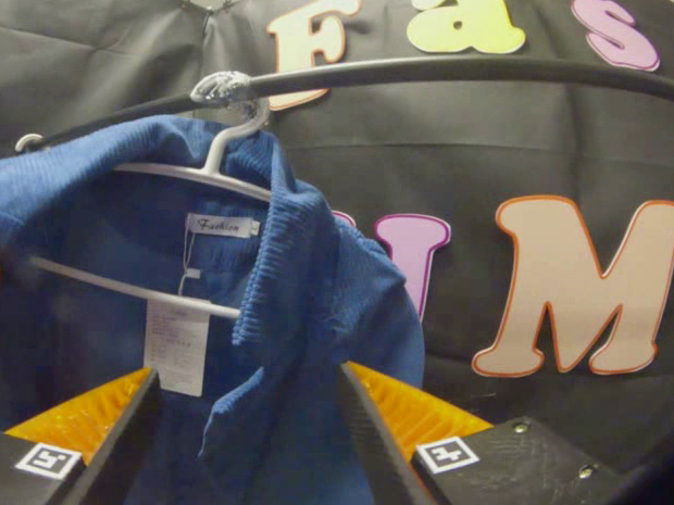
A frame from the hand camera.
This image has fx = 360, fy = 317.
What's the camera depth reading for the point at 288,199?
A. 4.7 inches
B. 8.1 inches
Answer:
B
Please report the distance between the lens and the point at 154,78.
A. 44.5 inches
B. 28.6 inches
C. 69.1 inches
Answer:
B
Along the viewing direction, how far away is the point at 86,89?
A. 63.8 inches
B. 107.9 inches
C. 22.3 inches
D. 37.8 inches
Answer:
C
